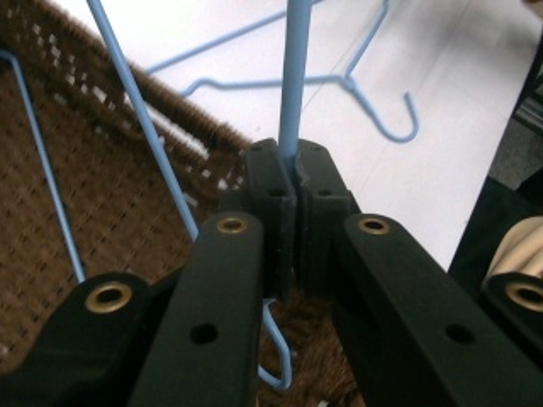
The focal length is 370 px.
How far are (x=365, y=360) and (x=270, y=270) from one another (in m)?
0.031

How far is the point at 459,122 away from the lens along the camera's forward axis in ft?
1.372

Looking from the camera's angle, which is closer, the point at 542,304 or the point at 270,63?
the point at 542,304

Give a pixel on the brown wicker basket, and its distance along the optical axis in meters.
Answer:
(182, 121), 0.233 meters

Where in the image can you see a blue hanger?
(294, 77)

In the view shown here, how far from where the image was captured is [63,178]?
0.297 meters

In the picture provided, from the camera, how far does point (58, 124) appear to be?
1.020 ft

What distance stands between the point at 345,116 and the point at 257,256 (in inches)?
13.40

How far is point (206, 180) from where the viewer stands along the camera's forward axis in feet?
0.906

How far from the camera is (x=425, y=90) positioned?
423 mm

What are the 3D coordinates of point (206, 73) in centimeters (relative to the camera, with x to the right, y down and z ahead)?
(-6.6, -13.0, 36.6)

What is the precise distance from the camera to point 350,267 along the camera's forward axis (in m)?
0.076

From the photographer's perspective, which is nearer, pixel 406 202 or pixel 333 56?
pixel 406 202

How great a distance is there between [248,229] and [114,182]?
0.260 meters

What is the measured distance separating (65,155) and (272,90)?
0.669ft

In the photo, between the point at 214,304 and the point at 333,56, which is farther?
the point at 333,56

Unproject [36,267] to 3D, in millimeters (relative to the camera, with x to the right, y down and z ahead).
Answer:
(-178, 48, 271)

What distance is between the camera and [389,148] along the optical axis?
1.263 ft

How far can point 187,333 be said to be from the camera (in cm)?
5.3
